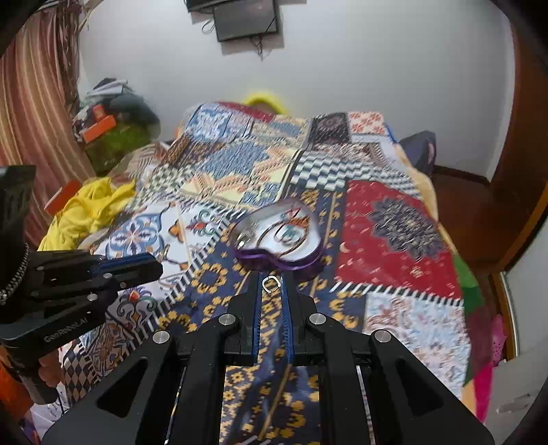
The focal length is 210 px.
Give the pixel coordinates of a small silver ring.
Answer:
(271, 283)

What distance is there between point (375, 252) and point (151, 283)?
0.246 m

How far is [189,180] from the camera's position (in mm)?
350

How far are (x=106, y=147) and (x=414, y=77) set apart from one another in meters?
2.219

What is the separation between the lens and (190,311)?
0.195 m

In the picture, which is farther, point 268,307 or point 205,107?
point 205,107

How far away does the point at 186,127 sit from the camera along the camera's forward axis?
0.592 m

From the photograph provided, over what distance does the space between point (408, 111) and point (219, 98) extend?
1.326 meters

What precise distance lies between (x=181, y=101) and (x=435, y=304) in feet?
5.815

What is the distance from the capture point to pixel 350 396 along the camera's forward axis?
1.63 inches

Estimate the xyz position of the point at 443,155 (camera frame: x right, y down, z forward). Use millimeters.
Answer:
(1375, -559, 1163)

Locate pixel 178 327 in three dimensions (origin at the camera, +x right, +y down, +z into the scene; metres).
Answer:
(-0.087, 0.099, 0.179)

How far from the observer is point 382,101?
1061mm

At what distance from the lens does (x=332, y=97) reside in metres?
1.138

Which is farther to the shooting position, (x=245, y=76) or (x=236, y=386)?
(x=245, y=76)

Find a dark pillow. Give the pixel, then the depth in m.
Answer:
(419, 149), 0.995 m

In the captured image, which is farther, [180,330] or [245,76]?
[245,76]

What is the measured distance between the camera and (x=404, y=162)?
46.9 cm

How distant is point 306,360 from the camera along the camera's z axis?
66 millimetres
